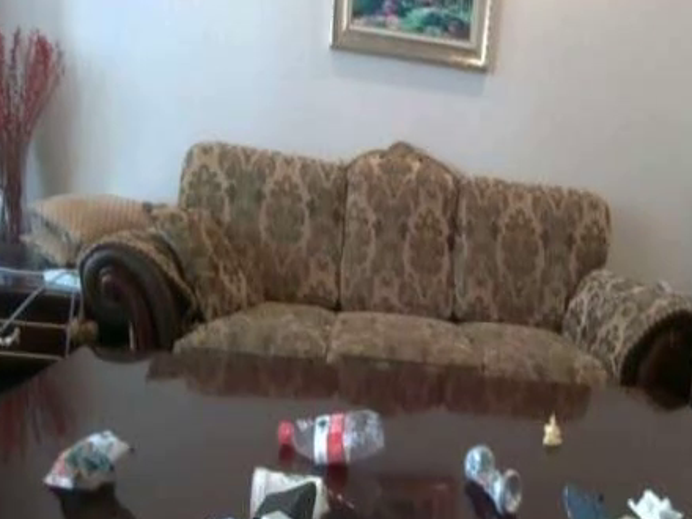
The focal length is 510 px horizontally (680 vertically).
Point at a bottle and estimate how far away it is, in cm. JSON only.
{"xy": [329, 436], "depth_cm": 93.0}
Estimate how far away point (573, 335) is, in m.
2.339
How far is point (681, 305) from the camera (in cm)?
186.3
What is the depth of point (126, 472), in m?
0.855
